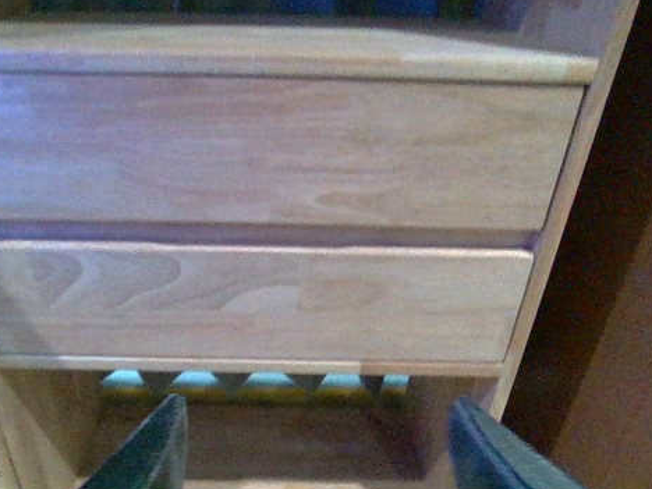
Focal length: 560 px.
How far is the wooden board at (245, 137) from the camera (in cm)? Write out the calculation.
Real span ≈ 12.2 cm
Edge pixels: (244, 223), (247, 79)
Apparent span = √((247 - 244)² + (223 - 79)²) = 144 px
Depth = focal length × real span / apparent span = 560 × 12.2 / 144 = 47.4 cm
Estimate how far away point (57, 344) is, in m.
0.576
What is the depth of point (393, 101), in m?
0.443
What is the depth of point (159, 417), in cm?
9.3
